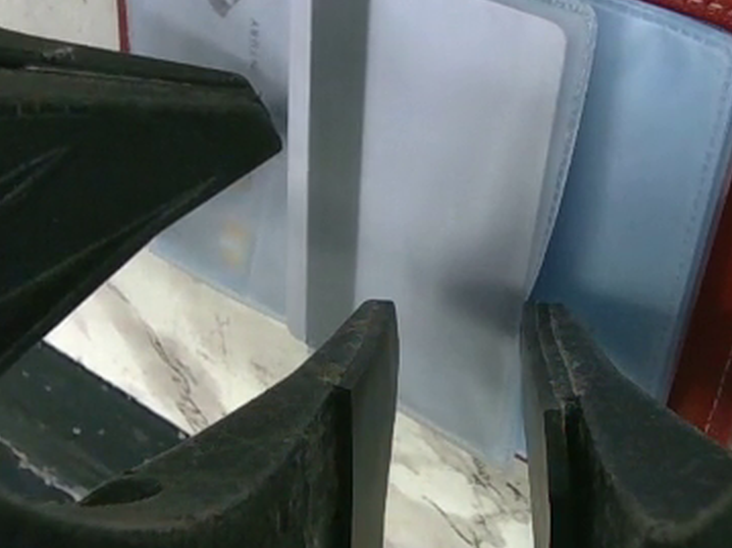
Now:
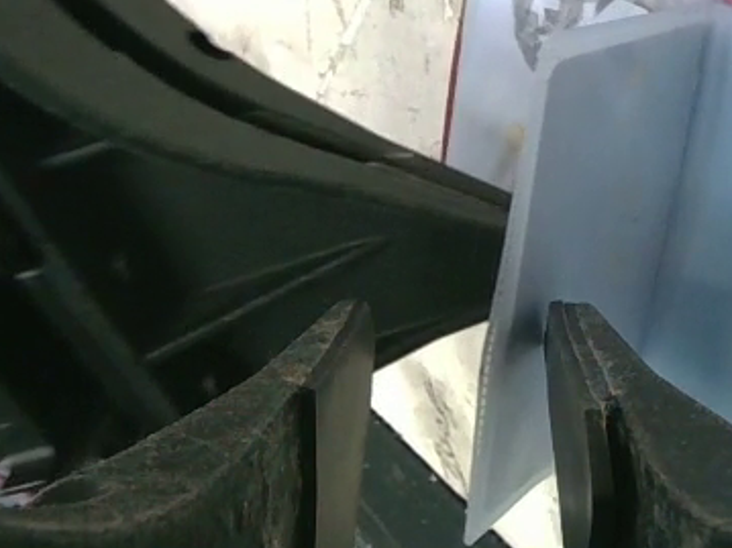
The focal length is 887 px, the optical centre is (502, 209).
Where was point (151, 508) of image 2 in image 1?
on the gripper
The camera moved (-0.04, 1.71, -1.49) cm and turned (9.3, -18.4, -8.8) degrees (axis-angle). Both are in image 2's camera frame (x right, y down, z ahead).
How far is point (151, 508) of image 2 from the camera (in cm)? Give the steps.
Match in image 1: it moves with the camera, so can't triangulate
Depth ≈ 6.5 cm
